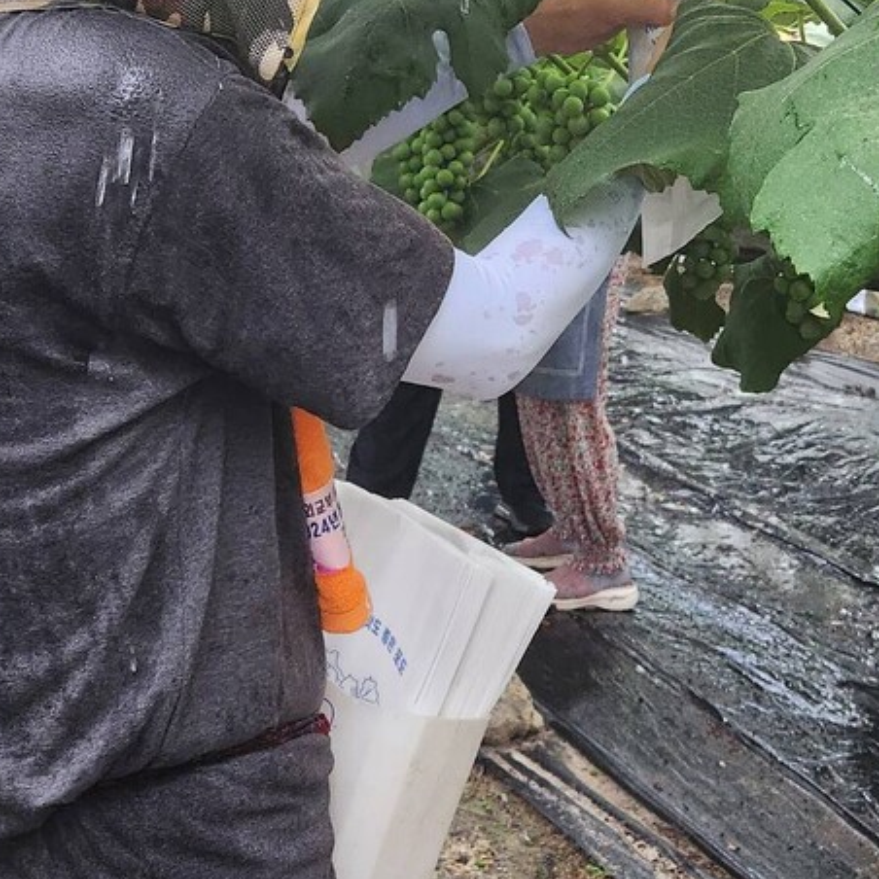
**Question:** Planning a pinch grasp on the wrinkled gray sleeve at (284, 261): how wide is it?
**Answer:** Roughly 19 cm.

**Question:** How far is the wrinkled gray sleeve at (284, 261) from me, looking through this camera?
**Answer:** Roughly 141 cm.

